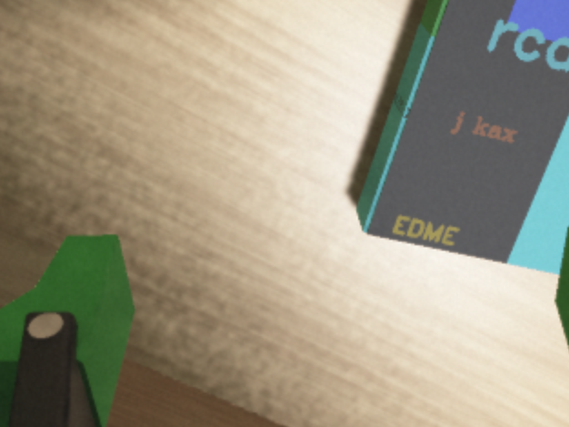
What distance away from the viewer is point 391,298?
25.2 cm

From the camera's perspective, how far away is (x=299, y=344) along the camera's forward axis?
0.26m

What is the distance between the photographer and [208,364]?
0.845 ft

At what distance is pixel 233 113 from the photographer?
0.729 ft

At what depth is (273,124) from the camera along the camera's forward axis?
22.4 cm

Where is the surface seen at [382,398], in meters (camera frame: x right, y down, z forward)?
(0.030, 0.056, 0.268)

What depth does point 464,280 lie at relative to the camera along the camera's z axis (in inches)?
9.88

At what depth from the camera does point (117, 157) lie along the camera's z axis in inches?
8.88

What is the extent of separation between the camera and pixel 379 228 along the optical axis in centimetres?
22.6

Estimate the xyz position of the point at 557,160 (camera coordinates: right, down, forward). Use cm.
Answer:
(7.0, -1.3, 22.0)

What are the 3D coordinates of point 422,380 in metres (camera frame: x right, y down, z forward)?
(0.042, 0.050, 0.266)

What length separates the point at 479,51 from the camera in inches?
8.07
